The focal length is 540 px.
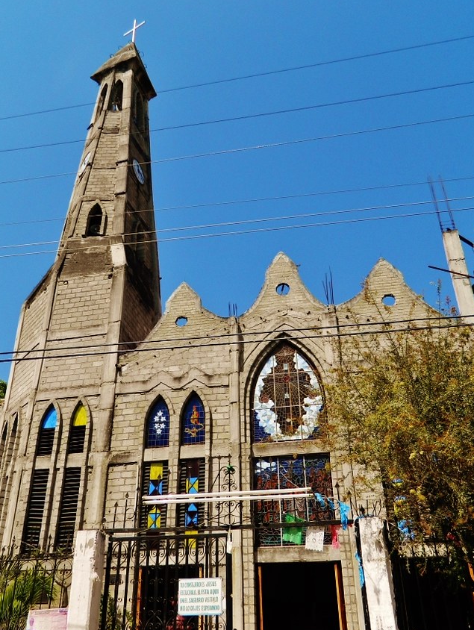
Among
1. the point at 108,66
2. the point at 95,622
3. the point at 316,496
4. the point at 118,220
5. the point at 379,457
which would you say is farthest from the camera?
the point at 108,66

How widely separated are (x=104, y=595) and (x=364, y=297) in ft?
40.5

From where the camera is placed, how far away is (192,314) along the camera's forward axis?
19.7 m

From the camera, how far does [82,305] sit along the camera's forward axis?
20.4m

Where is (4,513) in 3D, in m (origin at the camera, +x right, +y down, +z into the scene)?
(-7.59, 6.48, 17.31)

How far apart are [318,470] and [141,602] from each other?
6.04 meters

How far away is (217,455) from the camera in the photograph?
1644cm

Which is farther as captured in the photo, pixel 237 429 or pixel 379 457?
pixel 237 429

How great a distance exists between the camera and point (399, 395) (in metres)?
10.4

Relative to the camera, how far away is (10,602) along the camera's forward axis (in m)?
12.8

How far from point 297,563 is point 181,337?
27.5 ft

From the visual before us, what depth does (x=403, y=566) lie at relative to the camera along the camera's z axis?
538 inches

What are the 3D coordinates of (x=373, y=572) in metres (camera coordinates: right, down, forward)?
(2.17, 4.09, 8.43)

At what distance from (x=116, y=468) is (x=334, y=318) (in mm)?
8618

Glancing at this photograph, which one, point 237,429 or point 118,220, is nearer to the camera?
point 237,429

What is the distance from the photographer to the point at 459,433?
31.7 ft

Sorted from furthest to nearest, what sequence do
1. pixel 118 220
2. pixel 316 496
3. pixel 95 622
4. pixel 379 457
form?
pixel 118 220, pixel 316 496, pixel 379 457, pixel 95 622

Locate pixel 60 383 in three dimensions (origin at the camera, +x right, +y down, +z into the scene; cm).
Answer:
(-621, 240, 1869)

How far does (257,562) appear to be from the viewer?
14.9 metres

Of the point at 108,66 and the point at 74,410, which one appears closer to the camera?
the point at 74,410

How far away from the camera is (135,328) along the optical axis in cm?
2103

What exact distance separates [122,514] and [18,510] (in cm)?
355

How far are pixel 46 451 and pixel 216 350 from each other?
6.60 m
